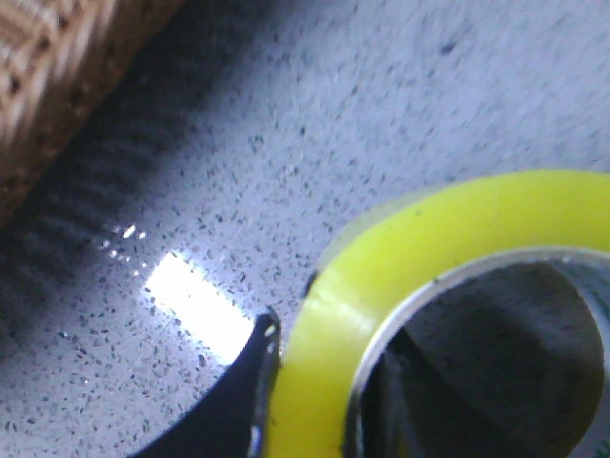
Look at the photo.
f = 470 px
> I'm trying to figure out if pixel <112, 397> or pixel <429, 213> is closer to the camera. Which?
Pixel <429, 213>
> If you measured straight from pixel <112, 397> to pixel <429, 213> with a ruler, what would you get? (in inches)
5.7 inches
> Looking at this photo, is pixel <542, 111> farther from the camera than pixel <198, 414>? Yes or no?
Yes
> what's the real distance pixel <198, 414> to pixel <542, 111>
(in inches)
6.1 inches
